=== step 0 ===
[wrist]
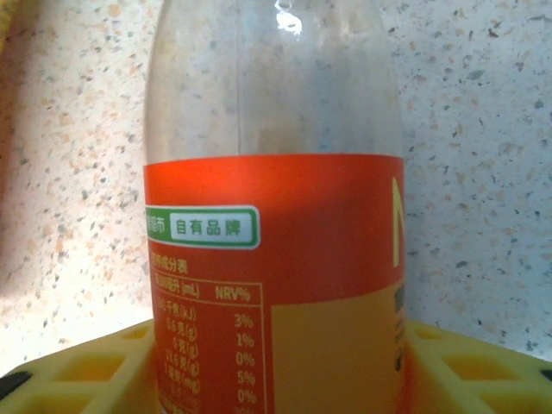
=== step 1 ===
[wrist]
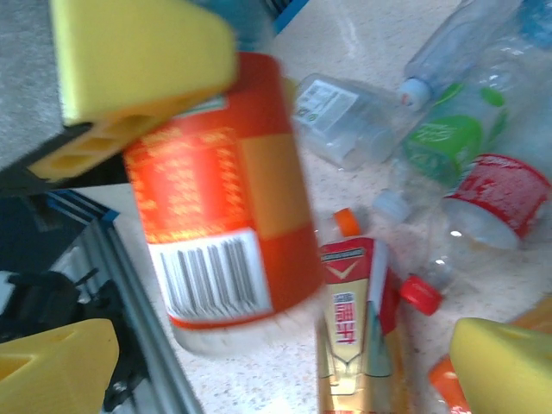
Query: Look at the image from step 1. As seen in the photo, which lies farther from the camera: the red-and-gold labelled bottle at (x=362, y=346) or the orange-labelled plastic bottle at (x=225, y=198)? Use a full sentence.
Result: Comparing how far the red-and-gold labelled bottle at (x=362, y=346) and the orange-labelled plastic bottle at (x=225, y=198) are from the camera, the farther is the red-and-gold labelled bottle.
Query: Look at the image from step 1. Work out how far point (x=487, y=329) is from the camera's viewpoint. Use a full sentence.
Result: From where the picture was taken, point (x=487, y=329) is about 8 centimetres away.
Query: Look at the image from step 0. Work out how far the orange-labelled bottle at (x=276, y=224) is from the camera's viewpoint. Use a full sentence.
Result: The orange-labelled bottle at (x=276, y=224) sits 6 centimetres from the camera.
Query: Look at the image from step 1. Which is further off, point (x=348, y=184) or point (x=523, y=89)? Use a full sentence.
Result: Between point (x=523, y=89) and point (x=348, y=184), the one that lies farther from the camera is point (x=348, y=184).
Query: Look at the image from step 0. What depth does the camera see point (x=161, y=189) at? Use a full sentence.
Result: Relative to the camera, point (x=161, y=189) sits at a depth of 7 centimetres.
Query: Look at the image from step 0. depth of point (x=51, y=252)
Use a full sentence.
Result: Point (x=51, y=252) has a depth from the camera of 12 centimetres.
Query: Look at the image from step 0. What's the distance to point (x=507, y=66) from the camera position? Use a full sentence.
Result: Point (x=507, y=66) has a depth from the camera of 10 centimetres.
